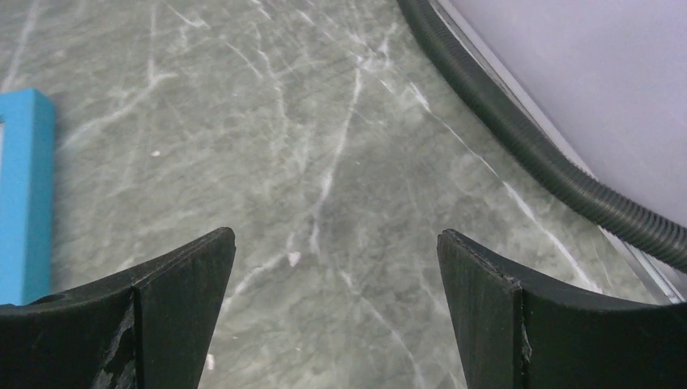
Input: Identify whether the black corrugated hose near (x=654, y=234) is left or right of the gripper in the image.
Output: Looks like right.
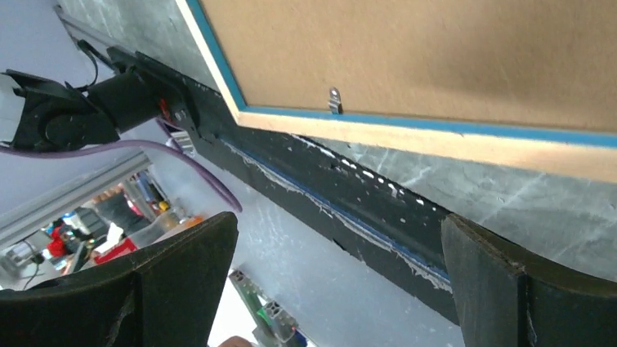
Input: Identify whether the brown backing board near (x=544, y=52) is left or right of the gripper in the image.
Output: Looks like right.
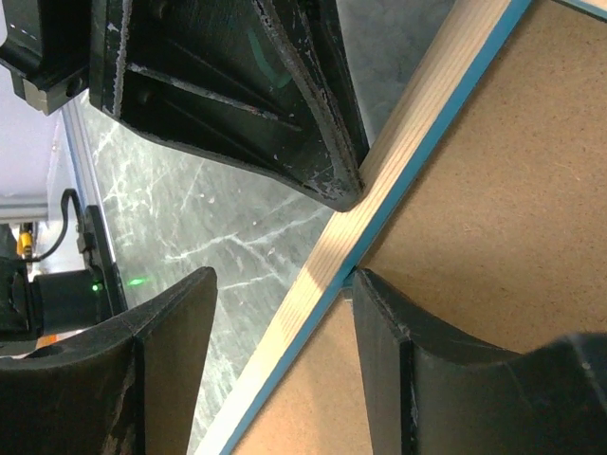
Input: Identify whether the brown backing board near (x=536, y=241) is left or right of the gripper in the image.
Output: Looks like right.
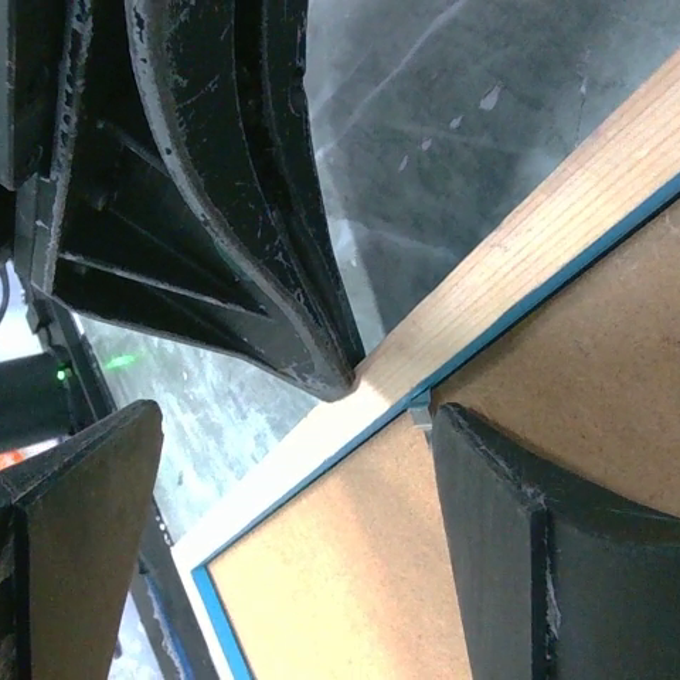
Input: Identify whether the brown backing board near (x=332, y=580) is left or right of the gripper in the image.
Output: Looks like right.
